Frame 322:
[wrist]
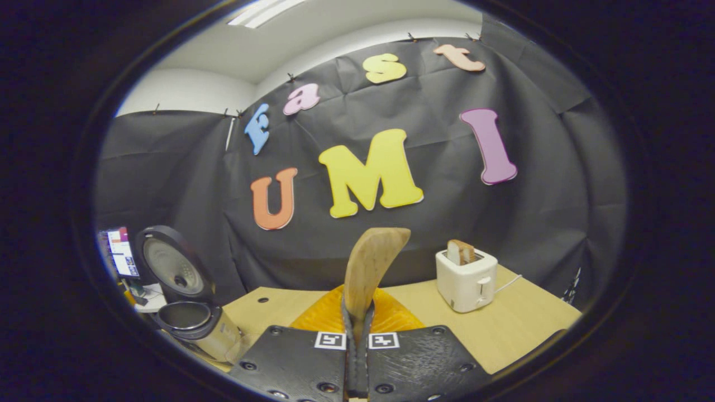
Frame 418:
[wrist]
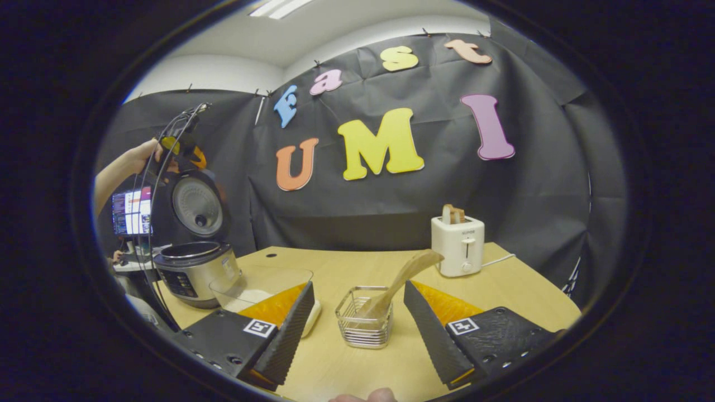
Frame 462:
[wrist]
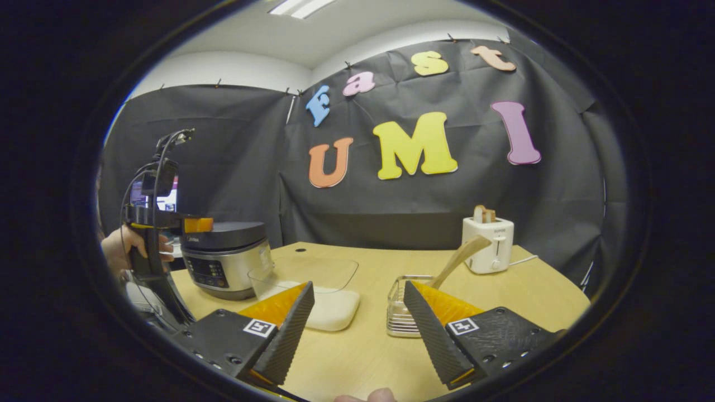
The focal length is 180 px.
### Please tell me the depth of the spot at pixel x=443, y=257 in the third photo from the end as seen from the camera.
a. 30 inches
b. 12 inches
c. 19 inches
c.

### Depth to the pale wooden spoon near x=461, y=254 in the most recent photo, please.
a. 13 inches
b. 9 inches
b.

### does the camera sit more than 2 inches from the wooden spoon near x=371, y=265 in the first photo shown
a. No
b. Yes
b.

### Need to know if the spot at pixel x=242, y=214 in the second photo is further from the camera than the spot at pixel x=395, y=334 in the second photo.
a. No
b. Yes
b.

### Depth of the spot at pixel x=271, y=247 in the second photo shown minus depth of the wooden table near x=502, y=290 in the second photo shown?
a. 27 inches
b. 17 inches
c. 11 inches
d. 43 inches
a.

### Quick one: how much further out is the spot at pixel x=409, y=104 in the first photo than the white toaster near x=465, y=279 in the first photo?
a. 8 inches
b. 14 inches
a.

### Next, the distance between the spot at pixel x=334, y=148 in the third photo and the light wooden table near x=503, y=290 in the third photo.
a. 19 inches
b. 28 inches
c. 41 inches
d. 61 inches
c.

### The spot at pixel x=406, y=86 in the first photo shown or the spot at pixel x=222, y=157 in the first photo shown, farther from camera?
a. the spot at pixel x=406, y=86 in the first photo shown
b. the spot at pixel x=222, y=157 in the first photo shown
b.

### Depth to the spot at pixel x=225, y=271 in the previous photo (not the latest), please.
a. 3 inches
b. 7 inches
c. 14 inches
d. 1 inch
c.

